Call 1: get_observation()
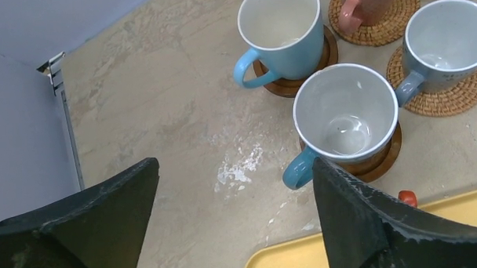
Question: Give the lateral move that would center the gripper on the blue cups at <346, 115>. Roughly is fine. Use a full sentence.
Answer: The TCP must translate sideways to align with the blue cups at <346, 115>, by 0.11 meters to the right.

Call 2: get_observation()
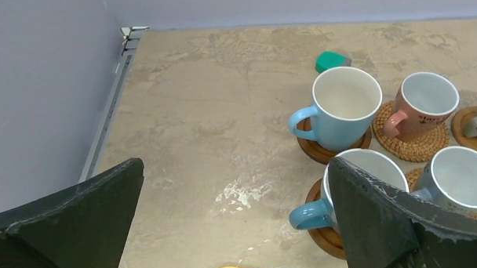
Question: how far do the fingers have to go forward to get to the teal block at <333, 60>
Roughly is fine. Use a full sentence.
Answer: Along where the gripper points, the separation between its tips and the teal block at <333, 60> is 0.33 meters.

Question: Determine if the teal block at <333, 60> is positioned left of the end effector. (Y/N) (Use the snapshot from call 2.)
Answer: N

